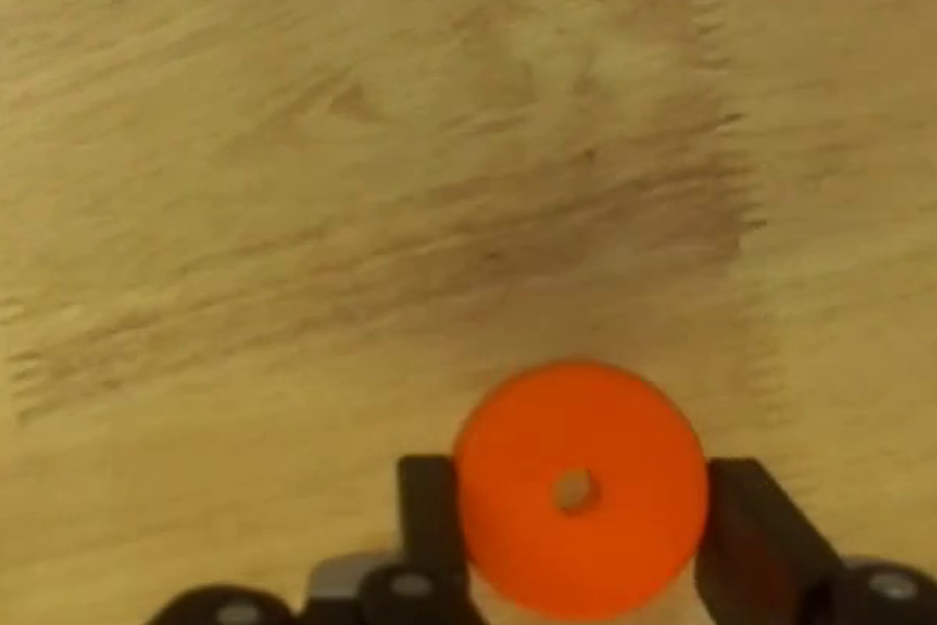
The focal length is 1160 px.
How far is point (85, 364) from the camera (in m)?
0.203
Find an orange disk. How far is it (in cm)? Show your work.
Pixel: (583, 556)
Opposite edges: (581, 361), (581, 621)
Apparent size = 621 − 361 = 260 px
True size ≈ 3.5 cm
Distance from the camera = focal length × true size ÷ apparent size = 1160 × 3.5 ÷ 260 = 15.6 cm
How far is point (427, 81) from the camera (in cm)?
20.1
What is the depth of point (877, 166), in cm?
20.4
